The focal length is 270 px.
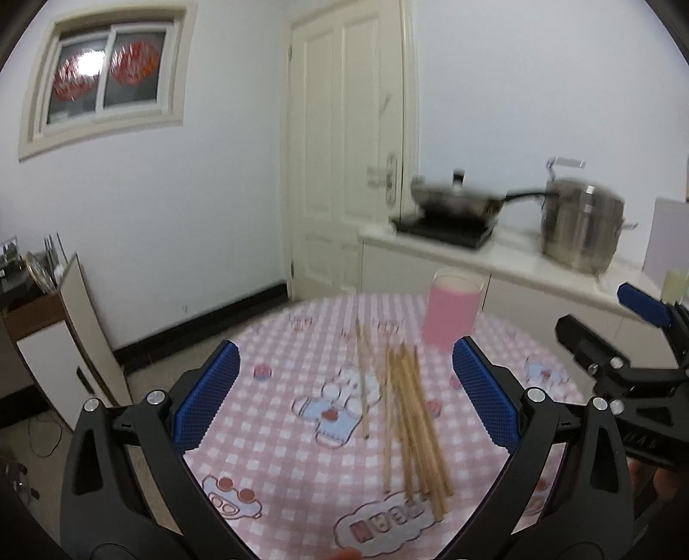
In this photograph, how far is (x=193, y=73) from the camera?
1024 millimetres

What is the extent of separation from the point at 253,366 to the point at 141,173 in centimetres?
131.1

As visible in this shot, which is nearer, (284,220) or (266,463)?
(266,463)

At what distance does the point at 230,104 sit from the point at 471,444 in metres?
1.773

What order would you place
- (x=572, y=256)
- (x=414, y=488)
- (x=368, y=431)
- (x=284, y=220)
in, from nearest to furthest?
(x=414, y=488) → (x=368, y=431) → (x=572, y=256) → (x=284, y=220)

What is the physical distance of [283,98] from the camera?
146.9 cm

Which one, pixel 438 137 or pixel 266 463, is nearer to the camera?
pixel 266 463

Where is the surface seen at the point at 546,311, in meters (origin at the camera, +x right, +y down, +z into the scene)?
(0.455, 0.103, 0.475)

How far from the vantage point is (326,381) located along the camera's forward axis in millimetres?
325

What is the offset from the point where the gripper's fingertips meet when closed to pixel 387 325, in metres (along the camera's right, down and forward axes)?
(0.070, 0.068, 0.320)

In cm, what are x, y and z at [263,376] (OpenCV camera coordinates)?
(-11.2, 14.9, 32.6)

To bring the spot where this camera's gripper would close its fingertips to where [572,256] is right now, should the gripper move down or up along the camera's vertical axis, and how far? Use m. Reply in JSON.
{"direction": "up", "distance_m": 0.058}

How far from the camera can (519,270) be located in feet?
1.687

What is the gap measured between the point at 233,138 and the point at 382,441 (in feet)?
5.382

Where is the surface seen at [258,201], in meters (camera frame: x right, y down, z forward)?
(-0.573, -0.419, 1.632)

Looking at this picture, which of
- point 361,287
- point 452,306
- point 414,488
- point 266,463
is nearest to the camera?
point 414,488

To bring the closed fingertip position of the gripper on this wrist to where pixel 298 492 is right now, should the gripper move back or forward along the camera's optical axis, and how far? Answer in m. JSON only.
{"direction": "forward", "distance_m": 0.046}

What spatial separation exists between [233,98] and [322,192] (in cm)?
83.3

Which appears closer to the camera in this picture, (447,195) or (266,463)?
(266,463)

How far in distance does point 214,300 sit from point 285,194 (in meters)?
0.843

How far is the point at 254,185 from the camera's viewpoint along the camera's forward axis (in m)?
1.579

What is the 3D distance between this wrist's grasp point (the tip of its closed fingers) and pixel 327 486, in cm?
18.1

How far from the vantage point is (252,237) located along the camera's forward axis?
5.474 ft

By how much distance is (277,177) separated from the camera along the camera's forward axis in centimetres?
169.1

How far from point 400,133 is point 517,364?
1.061 meters

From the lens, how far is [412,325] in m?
0.448

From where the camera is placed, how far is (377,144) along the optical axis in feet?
3.855
